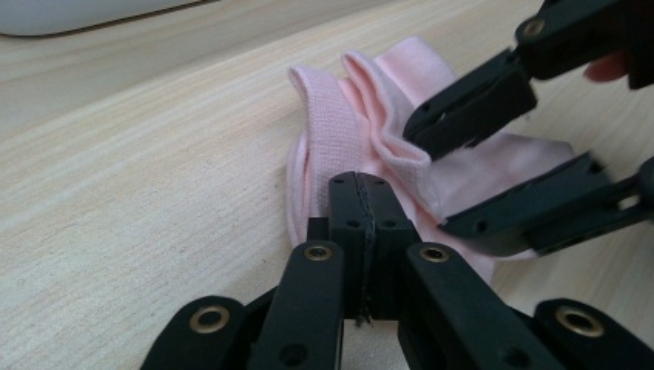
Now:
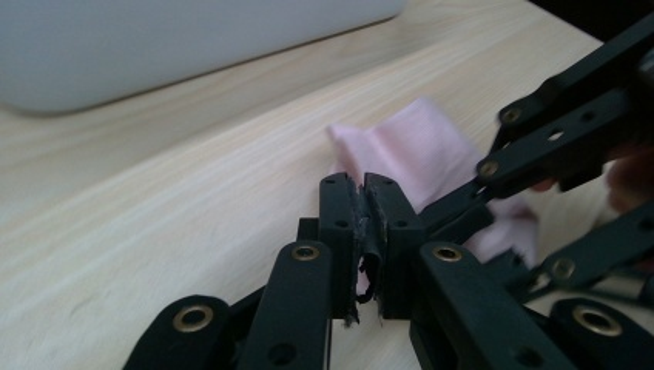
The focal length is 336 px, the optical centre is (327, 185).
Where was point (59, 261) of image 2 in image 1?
[33, 187]
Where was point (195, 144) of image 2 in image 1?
[190, 72]
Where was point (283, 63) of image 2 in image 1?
out of view
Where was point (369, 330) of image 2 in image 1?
hidden
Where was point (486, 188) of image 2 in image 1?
moved
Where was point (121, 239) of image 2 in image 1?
[104, 167]
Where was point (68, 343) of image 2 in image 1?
[40, 273]
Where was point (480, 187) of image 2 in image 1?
moved
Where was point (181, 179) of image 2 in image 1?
[173, 107]
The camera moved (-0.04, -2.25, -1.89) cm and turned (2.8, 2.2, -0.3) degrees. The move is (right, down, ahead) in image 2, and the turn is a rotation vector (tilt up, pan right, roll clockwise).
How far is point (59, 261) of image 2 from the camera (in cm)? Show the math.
Match in image 1: (33, 187)
Lens distortion: small
Without the rotation = (33, 187) rotated by (-2.8, -2.2, 0.3) degrees = (9, 202)
Disparity in y = 202 - 261 = -59 px
Pixels from centre = 202 - 185 = 17 px
Depth = (focal length * move down - pixels from centre * move ahead) / disparity = (336 * (-2.25) - 17 * (-1.89)) / (-59) = (-756 - (-32.13)) / (-59) = -723.87 / (-59) = 12.3 cm
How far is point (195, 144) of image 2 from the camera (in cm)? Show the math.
Match in image 1: (190, 72)
Lens distortion: small
Without the rotation = (190, 72) rotated by (-2.8, -2.2, 0.3) degrees = (177, 88)
Disparity in y = 88 - 144 = -56 px
Pixels from centre = 88 - 185 = -97 px
Depth = (focal length * move down - pixels from centre * move ahead) / disparity = (336 * (-2.25) - (-97) * (-1.89)) / (-56) = (-756 - 183.33) / (-56) = -939.33 / (-56) = 16.8 cm
